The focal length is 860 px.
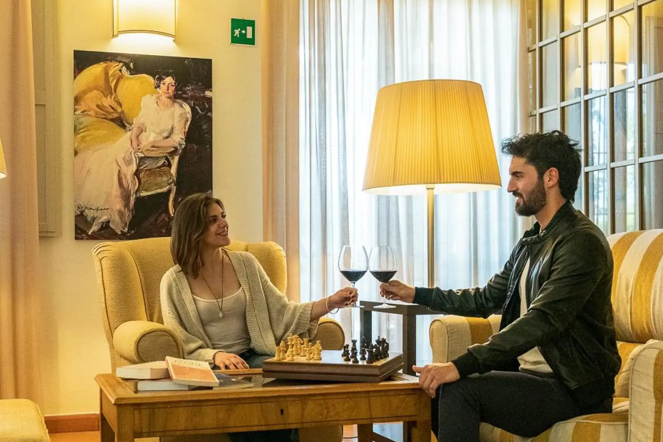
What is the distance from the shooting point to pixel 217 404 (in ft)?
6.89

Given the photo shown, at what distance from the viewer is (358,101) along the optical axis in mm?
4475

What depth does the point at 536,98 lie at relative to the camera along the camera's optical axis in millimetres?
4753

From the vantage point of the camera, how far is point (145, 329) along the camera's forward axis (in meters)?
2.74

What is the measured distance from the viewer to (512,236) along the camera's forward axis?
15.6 feet

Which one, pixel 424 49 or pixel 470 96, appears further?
pixel 424 49

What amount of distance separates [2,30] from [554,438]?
9.77 ft

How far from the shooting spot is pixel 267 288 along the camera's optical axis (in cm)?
314

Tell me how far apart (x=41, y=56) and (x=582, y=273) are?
276 centimetres

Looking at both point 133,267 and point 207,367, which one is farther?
point 133,267

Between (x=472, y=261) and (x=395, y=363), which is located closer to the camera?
(x=395, y=363)

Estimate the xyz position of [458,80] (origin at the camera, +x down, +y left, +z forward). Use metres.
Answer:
(-0.56, -0.51, 3.52)

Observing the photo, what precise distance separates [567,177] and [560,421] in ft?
2.33

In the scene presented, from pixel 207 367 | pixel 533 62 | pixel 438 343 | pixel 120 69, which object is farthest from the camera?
pixel 533 62

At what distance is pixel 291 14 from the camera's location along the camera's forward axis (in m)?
4.35

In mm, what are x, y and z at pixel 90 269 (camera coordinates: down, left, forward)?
(230, 1155, 4036)

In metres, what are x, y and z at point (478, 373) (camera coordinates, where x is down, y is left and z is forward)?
(0.42, -0.40, 2.37)

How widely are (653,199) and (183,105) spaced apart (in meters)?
2.23

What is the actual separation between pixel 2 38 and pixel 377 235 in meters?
2.04

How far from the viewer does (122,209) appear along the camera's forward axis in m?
4.04

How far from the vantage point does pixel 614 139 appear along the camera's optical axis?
13.8 feet

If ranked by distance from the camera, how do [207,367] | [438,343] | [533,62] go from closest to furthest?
1. [207,367]
2. [438,343]
3. [533,62]

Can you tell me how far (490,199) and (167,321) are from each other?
233cm
